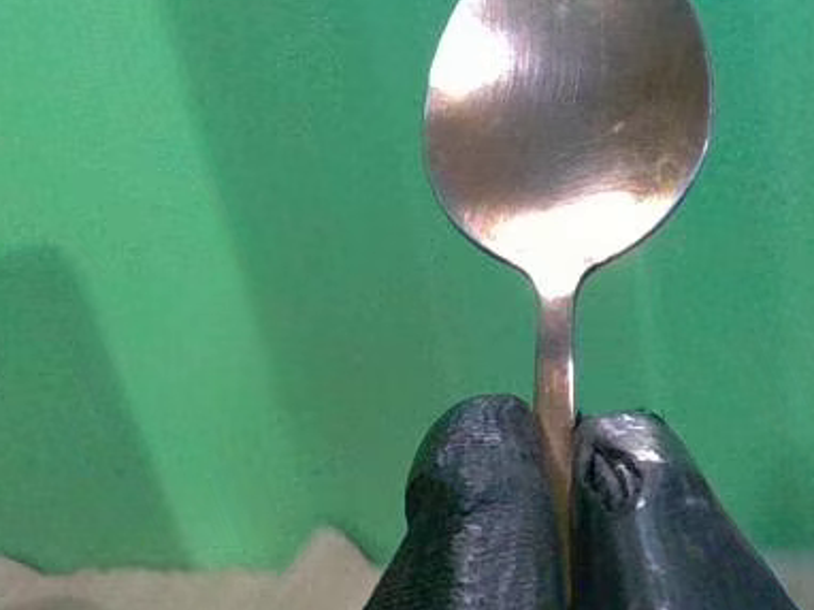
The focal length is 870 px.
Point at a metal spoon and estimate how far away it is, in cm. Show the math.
Position in the image: (565, 77)
Opposite edges: (426, 149), (648, 236)
Span in the image = √((648 − 426)² + (236 − 149)²) = 238 px
Actual span ≈ 3.3 cm
Distance from the camera = focal length × actual span / span in the image = 870 × 3.3 / 238 = 12.1 cm
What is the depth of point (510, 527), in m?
0.071
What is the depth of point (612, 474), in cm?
7.8
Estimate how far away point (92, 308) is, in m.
0.379
